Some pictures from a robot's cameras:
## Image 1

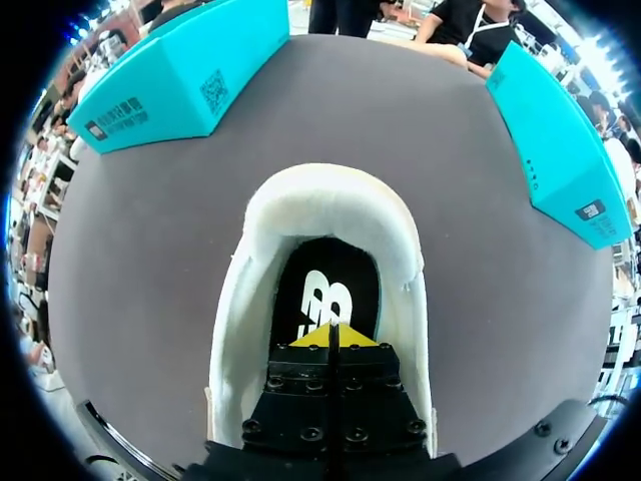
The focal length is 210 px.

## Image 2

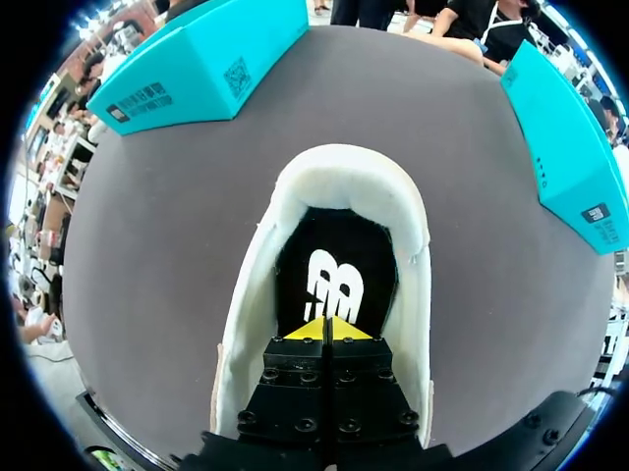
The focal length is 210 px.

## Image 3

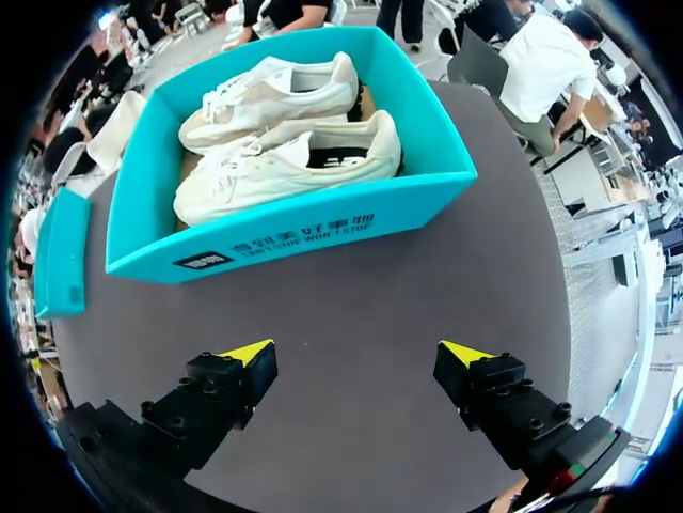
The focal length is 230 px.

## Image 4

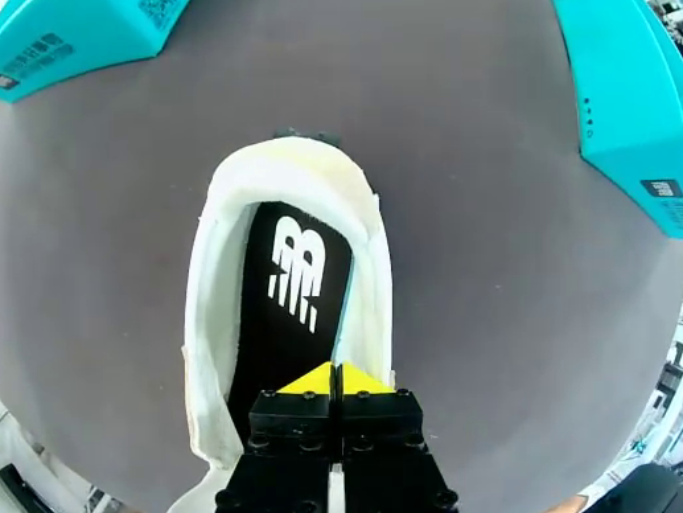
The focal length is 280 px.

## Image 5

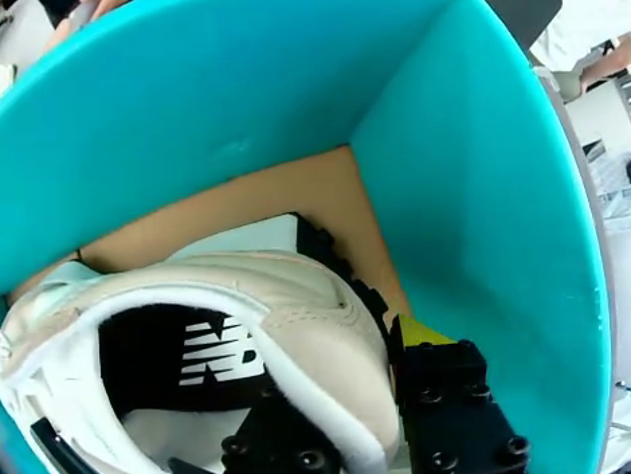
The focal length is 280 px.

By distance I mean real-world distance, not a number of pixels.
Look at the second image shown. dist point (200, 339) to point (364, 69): 0.378 m
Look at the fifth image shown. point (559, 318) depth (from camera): 0.062 m
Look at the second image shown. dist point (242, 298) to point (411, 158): 0.186 m
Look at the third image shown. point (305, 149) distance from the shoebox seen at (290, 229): 0.073 m
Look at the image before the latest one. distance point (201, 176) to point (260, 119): 0.058 m
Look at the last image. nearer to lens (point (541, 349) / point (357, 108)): Point (541, 349)
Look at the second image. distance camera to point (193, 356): 0.152 m
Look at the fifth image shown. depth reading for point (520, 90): 0.050 m
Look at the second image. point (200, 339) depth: 0.155 m
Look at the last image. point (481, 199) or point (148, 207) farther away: Point (148, 207)
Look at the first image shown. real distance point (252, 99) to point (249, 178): 0.127 m
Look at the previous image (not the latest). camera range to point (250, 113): 0.172 m
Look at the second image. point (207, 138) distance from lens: 0.197 m
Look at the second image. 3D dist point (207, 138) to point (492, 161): 0.344 m
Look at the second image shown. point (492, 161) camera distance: 0.176 m
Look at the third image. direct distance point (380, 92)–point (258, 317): 0.373 m
